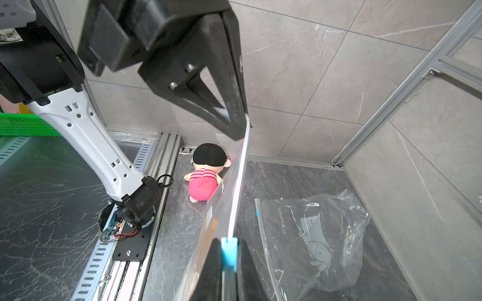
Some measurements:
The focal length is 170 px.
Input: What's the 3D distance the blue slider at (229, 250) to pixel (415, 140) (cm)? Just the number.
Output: 72.5
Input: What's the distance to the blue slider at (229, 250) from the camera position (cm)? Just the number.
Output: 8.2
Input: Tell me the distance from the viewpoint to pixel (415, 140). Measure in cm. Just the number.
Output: 52.3
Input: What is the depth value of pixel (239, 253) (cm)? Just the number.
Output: 8.0
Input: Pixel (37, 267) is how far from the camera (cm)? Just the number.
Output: 35.8
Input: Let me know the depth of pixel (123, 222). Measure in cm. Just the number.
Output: 43.2
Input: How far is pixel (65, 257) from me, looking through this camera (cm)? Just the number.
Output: 37.7
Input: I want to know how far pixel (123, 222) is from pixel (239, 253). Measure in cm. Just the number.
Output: 46.8
